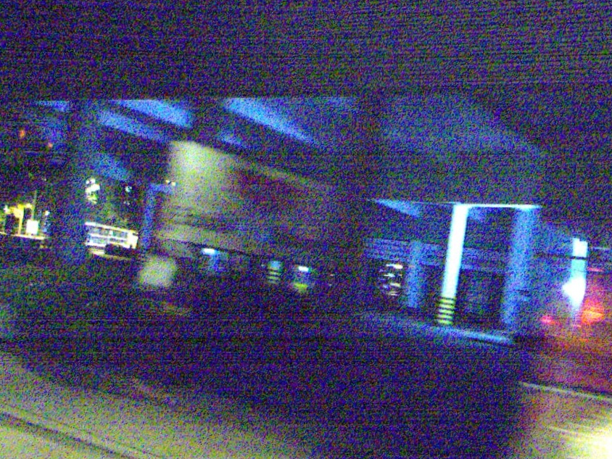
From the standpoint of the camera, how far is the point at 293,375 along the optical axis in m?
10.6

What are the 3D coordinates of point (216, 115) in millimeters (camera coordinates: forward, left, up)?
(17355, 2036, 2527)

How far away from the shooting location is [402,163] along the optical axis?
30173mm

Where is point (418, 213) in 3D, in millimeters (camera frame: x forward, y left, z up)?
(44407, -7039, 936)

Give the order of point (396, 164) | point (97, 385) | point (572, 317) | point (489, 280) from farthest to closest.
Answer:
1. point (489, 280)
2. point (396, 164)
3. point (572, 317)
4. point (97, 385)

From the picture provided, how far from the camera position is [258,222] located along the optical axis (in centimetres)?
1191

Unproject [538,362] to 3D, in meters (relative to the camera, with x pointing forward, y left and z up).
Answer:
(16.65, -5.63, -3.09)

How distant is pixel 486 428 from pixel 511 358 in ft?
29.7

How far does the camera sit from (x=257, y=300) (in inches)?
496

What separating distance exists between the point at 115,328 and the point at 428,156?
18.3 metres

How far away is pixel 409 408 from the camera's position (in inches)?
356

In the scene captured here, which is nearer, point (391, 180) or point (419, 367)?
point (419, 367)

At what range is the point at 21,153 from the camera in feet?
53.0

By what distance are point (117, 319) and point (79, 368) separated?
1.02 m

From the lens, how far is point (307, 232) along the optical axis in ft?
41.3

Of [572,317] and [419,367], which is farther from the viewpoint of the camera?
[572,317]

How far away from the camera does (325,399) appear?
29.9ft

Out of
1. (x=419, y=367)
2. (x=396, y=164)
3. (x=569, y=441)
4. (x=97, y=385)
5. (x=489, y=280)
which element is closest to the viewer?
(x=569, y=441)

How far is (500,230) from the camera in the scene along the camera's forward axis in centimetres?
4123

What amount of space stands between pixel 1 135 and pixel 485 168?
17669 mm

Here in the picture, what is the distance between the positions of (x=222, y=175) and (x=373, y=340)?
6679 mm

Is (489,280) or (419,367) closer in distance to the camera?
(419,367)

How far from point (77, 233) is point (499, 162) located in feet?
50.4
